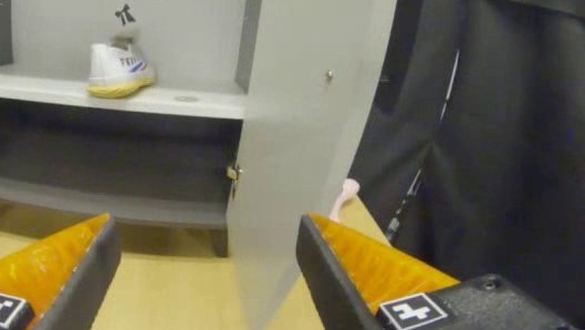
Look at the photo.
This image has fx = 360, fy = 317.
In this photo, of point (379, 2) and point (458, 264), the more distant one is point (458, 264).
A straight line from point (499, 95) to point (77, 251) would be 117 centimetres long.
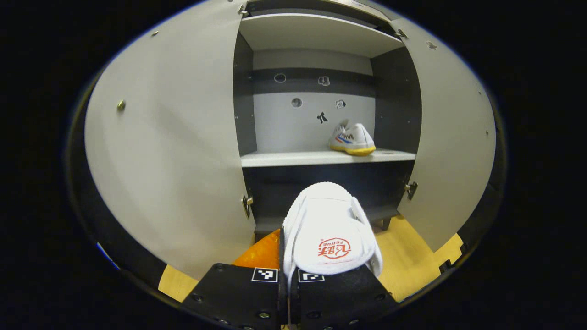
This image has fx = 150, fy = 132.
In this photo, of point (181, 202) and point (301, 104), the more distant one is point (301, 104).
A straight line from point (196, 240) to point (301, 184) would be 41 centimetres long.
